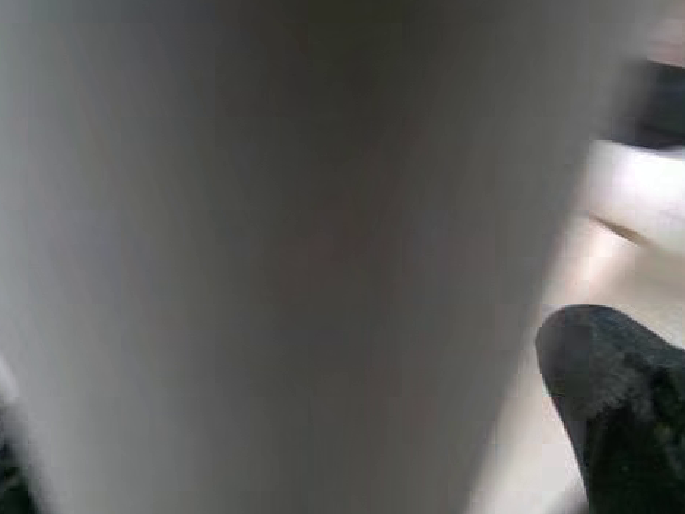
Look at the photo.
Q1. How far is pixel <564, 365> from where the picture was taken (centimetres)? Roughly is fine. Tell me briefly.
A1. Along the camera's viewing axis, pixel <564, 365> is 9cm out.

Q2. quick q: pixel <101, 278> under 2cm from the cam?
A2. No.

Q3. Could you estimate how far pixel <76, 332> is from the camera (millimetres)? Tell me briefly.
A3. Pixel <76, 332> sits 45mm from the camera.

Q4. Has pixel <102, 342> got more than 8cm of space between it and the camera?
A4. No.

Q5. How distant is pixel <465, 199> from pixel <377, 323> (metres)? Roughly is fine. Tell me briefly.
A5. A string stretched from pixel <377, 323> to pixel <465, 199> would measure 0.01m.

